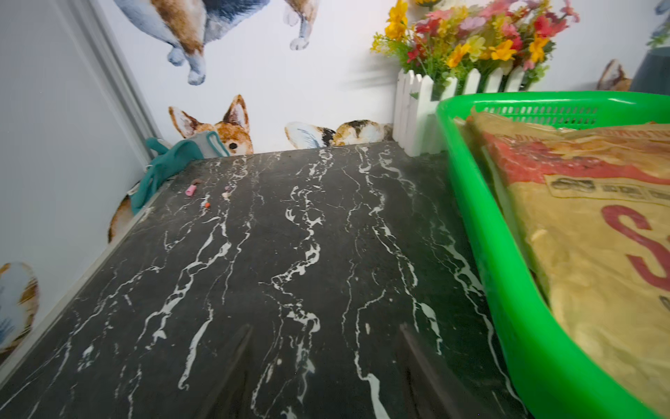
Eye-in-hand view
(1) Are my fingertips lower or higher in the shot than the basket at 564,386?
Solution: higher
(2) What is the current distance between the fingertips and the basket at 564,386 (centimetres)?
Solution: approximately 8.6 centimeters
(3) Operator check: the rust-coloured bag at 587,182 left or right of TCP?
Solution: right
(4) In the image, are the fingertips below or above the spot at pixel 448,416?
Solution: above
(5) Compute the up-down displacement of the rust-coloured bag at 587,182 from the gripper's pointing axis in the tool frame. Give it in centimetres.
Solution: up by 2.5 centimeters
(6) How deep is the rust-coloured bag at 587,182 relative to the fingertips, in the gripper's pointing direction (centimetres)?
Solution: approximately 9.5 centimeters
